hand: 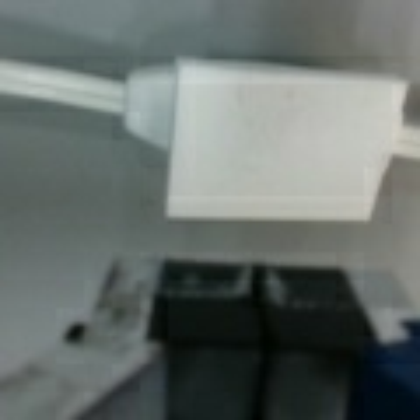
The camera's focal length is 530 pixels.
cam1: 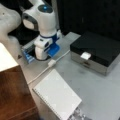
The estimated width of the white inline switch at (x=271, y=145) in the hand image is 0.03 metres.
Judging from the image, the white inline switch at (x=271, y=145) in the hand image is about 0.05 metres long.
